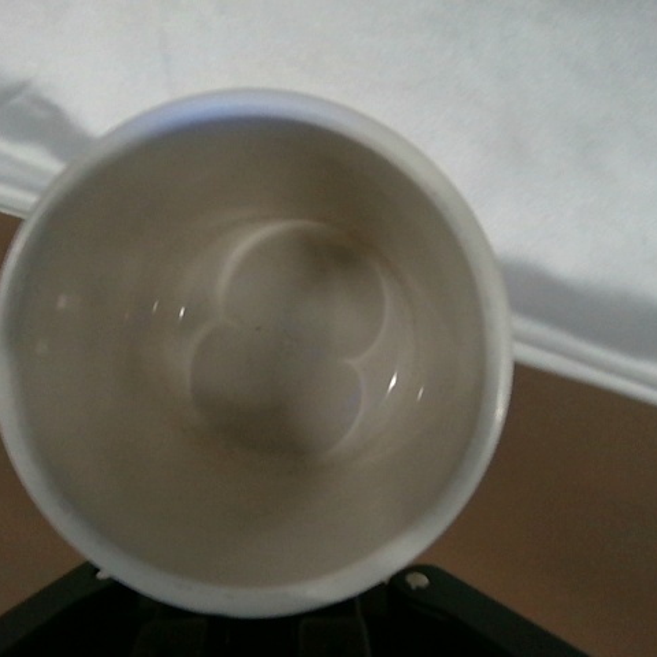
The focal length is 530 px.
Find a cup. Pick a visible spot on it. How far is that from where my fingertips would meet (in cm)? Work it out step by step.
Where the fingertips would meet: pixel (294, 523), depth ≈ 16.4 cm
Cup: pixel (251, 336), depth ≈ 17.5 cm
Forward = object depth - fingertip depth = 17.5 - 16.4 = 1.1 cm
Right of the fingertips ≈ -1.5 cm
Down from the fingertips ≈ -5.8 cm
Total distance = √(forward² + right² + down²) = √(1.1² + (-1.5)² + (-5.8)²) = 6.1 cm
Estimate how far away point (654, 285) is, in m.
0.26
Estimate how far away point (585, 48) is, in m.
0.25
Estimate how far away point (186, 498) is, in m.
0.12
